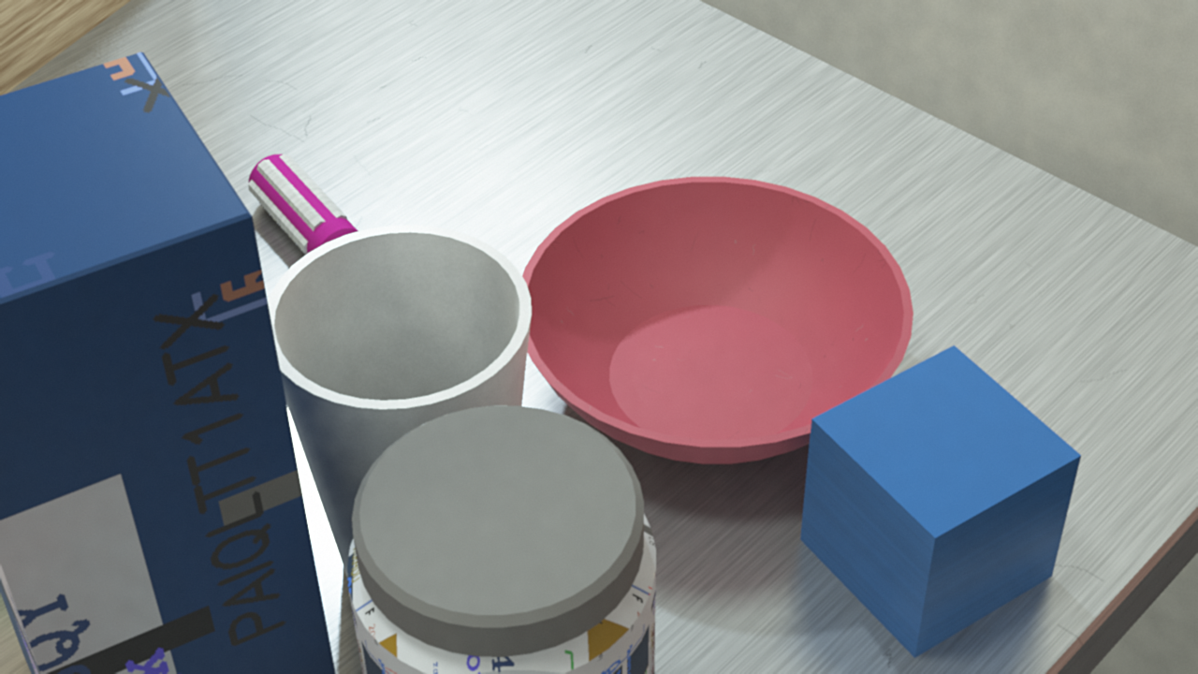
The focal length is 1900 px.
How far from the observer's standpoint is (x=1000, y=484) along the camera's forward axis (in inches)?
20.72

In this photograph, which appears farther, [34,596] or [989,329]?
[989,329]

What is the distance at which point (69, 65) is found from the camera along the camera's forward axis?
765mm

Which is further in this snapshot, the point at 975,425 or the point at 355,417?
the point at 975,425

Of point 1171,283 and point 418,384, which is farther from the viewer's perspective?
point 1171,283

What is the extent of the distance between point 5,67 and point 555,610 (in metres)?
0.421

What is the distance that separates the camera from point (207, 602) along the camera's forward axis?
0.473 metres

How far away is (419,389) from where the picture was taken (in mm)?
571

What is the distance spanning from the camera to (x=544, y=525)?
1.469ft

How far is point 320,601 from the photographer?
495 millimetres

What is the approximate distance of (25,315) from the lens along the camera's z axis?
0.391m

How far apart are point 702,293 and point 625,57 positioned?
15.0cm

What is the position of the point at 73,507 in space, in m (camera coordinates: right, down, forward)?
(-0.119, 0.039, 0.431)

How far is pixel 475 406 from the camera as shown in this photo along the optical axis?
19.59 inches

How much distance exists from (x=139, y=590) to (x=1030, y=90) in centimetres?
52.5

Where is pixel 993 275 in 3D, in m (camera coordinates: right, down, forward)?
(0.139, -0.022, 0.668)

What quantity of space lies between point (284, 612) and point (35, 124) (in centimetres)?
14.2

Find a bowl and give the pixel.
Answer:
[713,315]
